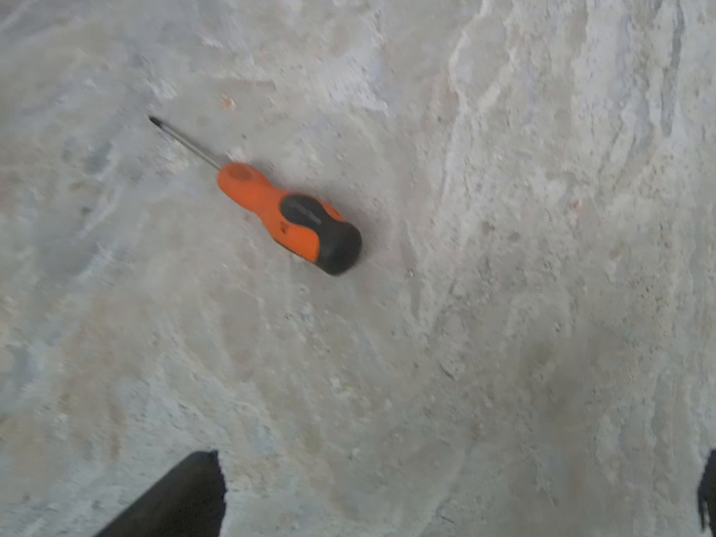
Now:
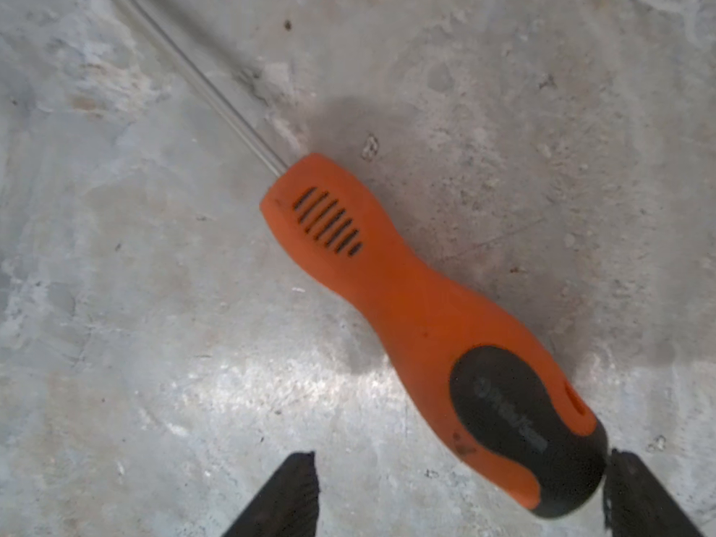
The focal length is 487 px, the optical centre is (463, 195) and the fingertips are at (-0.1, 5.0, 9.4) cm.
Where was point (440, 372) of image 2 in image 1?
[276, 202]
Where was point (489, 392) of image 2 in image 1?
[296, 205]
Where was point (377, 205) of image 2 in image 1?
[268, 176]
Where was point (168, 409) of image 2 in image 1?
[152, 304]
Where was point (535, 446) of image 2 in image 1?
[315, 221]
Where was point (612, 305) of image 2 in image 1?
[374, 209]
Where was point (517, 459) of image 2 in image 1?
[306, 225]
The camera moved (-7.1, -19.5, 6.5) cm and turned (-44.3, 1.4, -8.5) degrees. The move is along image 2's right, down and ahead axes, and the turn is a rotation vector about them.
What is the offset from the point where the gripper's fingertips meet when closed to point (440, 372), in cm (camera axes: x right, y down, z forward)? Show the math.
Match in image 1: (276, 202)
Lens distortion: small
Corrected for the turn = (276, 202) rotated by (44.3, -1.4, 8.5) degrees = (219, -319)
Disparity in y = -319 − 372 = -691 px
Pixels from centre = -319 − 195 = -514 px
Depth = (focal length × move down − pixels from centre × move ahead) ÷ disparity = (487 × (-19.5) − (-514) × 6.5) ÷ (-691) = (-9496.5 − (-3341)) ÷ (-691) = -6155.5 ÷ (-691) = 8.9 cm
Right of the camera ≈ -0.4 cm
Down from the camera ≈ 3.0 cm
From the fingertips = (right, down, depth) − fingertips = (-0.4, 3.0, 8.9) − (-0.1, 5.0, 9.4) = (-0.3, -2.0, -0.5) cm
Would the fingertips close on that exact spot? no
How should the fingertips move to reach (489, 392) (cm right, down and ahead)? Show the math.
Match in image 1: (296, 205)
Lens distortion: small
Corrected for the turn = (296, 205) rotated by (44.3, -1.4, 8.5) degrees = (249, -307)
Disparity in y = -307 − 392 = -699 px
Pixels from centre = -307 − 195 = -502 px
Depth = (focal length × move down − pixels from centre × move ahead) ÷ disparity = (487 × (-19.5) − (-502) × 6.5) ÷ (-699) = (-9496.5 − (-3263)) ÷ (-699) = -6233.5 ÷ (-699) = 8.9 cm
Right of the camera ≈ 0.5 cm
Down from the camera ≈ 3.4 cm
From the fingertips = (right, down, depth) − fingertips = (0.5, 3.4, 8.9) − (-0.1, 5.0, 9.4) = (0.6, -1.6, -0.5) cm
Would the fingertips close on that exact spot? maybe
